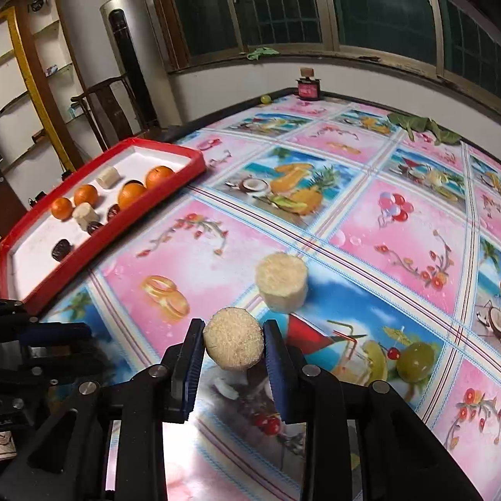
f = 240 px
how wide the pale sugarcane chunk at (232, 344) is in metres? Roughly is fine.
Answer:
about 0.03 m
How far away does the pale sugarcane chunk at (232, 344) sit from the point where this was shot in metres? Roughly is fine.
Answer:
about 0.11 m
Find the distance between the tabletop at (361, 216) and the camera. (in metres) Roughly is fine.
Answer:
about 0.19 m
